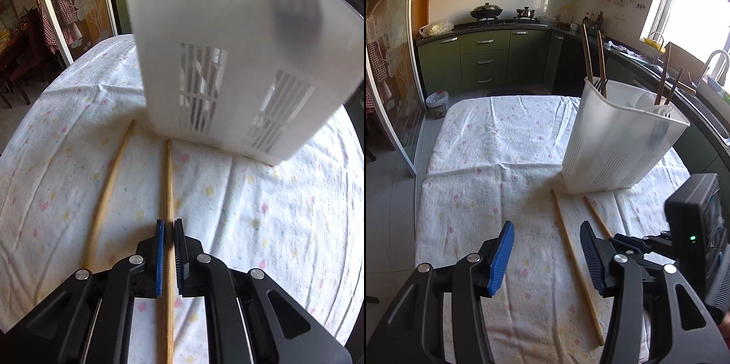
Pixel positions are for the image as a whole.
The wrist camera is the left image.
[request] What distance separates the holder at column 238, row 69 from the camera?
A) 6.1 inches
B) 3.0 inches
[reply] B)
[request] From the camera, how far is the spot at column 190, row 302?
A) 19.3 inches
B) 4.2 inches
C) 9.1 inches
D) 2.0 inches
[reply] B)
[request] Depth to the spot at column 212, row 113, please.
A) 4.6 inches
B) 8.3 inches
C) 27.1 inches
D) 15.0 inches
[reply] A)
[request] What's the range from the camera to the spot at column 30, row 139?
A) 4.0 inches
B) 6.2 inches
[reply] B)
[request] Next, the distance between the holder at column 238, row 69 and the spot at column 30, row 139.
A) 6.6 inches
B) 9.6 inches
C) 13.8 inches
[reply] B)
